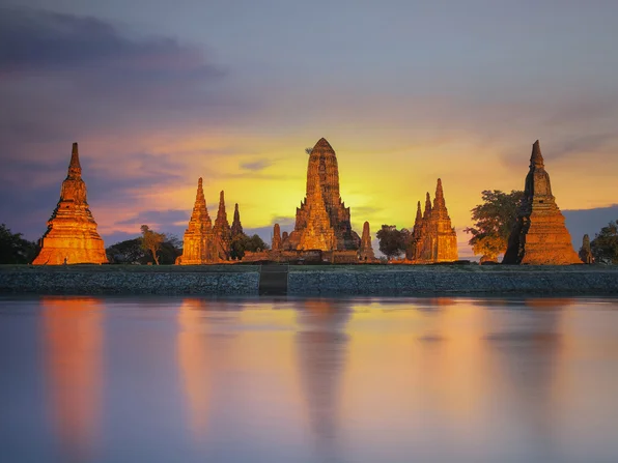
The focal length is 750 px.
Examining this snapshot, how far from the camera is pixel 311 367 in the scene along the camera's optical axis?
8305mm

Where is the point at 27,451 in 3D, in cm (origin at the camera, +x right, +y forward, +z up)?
(-181, 484, -142)

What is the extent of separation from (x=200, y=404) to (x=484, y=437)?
2404mm

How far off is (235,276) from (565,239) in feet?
53.0

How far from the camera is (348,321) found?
13.8 metres

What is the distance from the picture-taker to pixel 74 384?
23.8 ft

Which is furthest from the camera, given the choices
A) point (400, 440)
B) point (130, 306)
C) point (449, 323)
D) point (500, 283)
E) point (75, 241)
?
point (75, 241)

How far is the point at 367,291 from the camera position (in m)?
24.5

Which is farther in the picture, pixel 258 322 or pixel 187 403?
pixel 258 322

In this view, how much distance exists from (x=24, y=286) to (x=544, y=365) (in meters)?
20.2

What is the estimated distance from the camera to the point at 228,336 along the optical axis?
37.2ft

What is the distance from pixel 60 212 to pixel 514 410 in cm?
3363

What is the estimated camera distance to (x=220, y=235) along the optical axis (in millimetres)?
67875

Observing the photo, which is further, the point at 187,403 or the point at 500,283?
the point at 500,283

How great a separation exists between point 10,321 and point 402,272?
15.0 meters

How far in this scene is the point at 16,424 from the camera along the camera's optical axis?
5535 millimetres

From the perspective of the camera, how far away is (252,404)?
630 centimetres

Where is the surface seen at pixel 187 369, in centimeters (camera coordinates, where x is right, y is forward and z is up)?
(-132, 816, -150)

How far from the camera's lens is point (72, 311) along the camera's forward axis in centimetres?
1636

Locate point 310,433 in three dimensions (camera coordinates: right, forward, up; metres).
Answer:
(0.01, 5.34, -1.44)

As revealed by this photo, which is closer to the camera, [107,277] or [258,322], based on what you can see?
[258,322]

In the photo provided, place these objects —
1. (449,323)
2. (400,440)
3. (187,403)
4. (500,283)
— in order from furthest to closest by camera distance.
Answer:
(500,283) → (449,323) → (187,403) → (400,440)

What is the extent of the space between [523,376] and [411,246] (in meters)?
72.6
